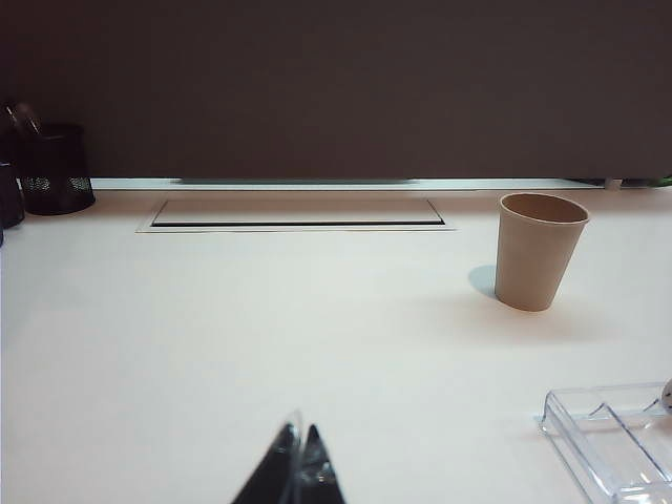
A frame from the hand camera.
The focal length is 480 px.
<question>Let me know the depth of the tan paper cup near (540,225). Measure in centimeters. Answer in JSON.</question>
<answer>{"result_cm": 39.9}</answer>
